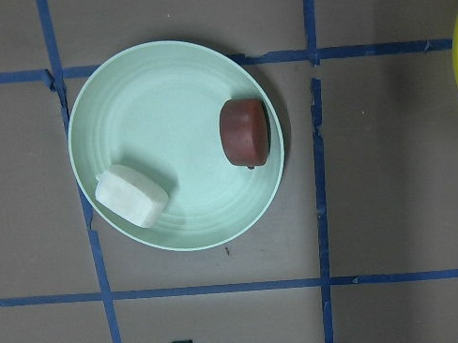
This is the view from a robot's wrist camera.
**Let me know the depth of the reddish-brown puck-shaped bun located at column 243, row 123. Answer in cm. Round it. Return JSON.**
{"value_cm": 37}

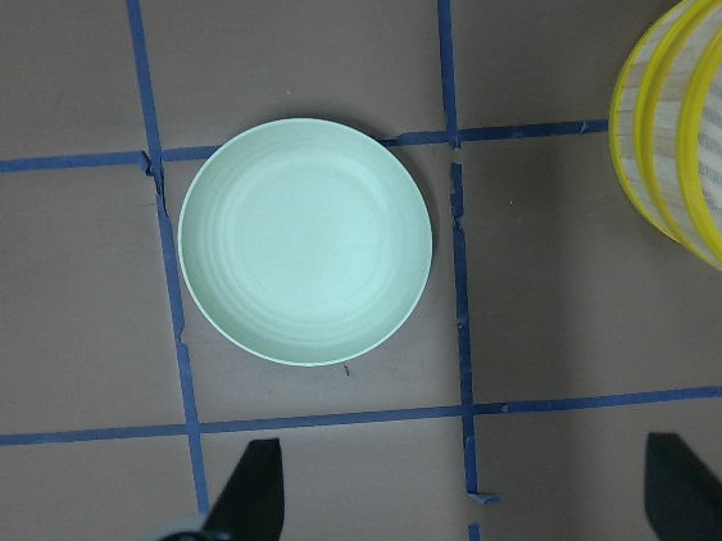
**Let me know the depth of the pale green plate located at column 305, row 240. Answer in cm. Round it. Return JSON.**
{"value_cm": 49}

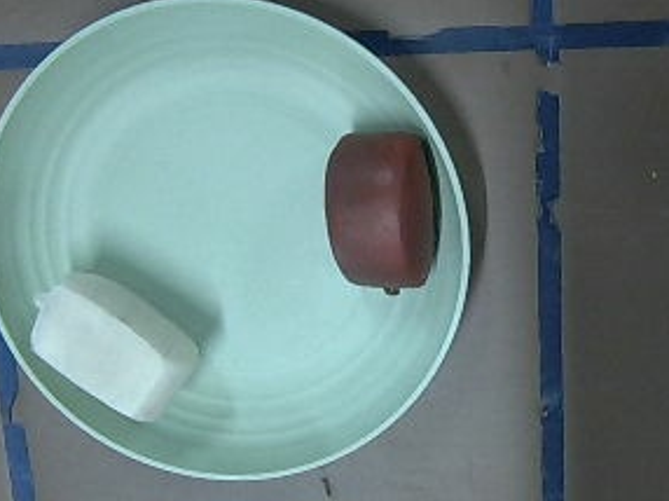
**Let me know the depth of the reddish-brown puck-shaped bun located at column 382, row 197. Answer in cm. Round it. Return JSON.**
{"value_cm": 41}

